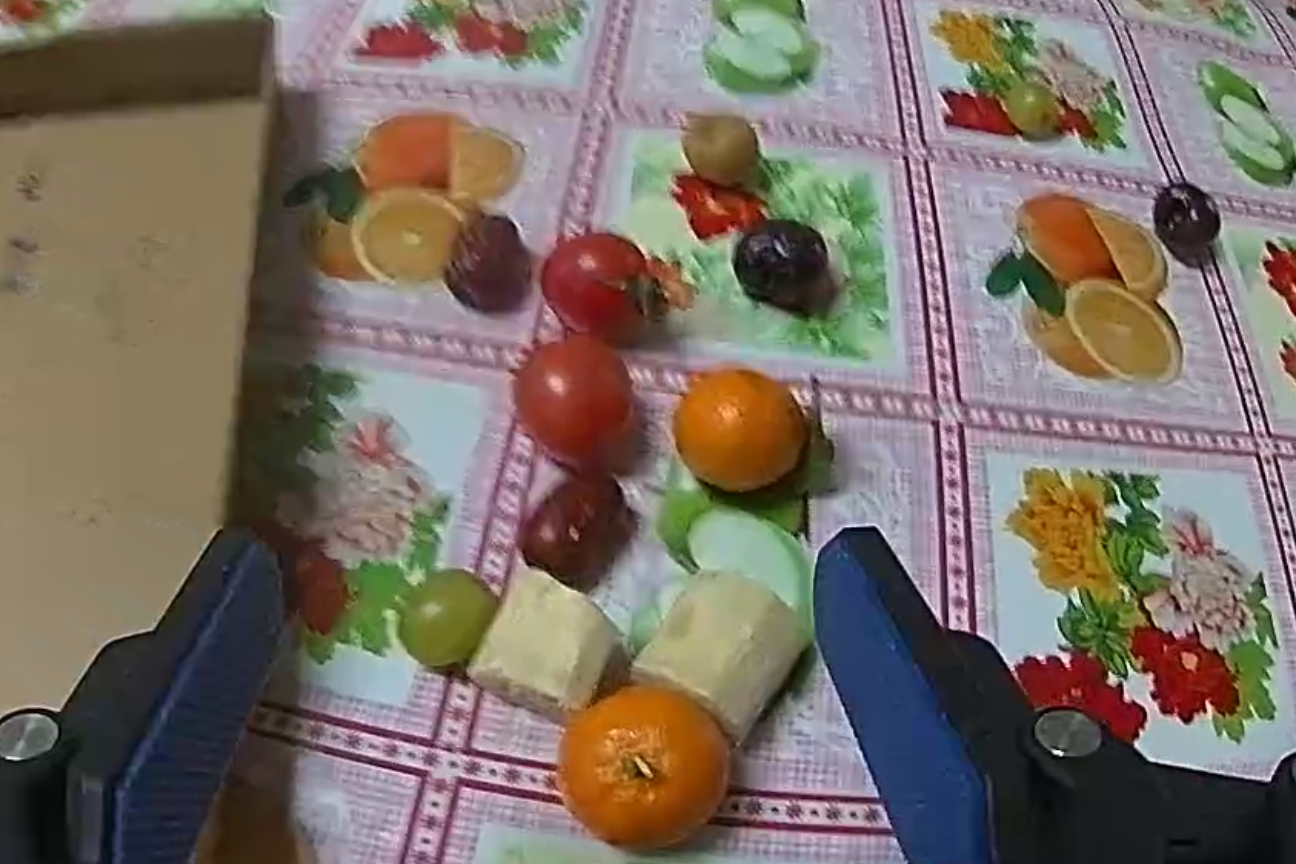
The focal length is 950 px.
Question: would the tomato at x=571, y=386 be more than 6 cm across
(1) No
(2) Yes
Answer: (1)

